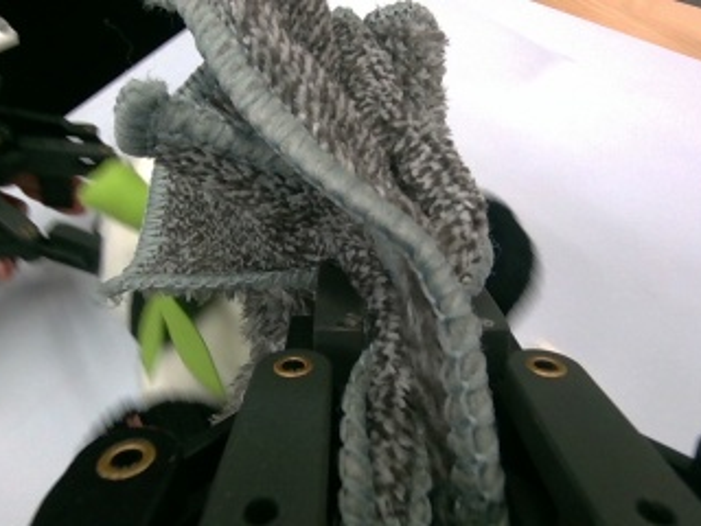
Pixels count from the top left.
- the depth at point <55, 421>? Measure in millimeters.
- 294 millimetres.
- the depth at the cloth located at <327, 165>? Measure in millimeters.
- 77 millimetres.
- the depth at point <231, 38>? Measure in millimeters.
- 80 millimetres.
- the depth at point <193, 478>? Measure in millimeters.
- 63 millimetres.
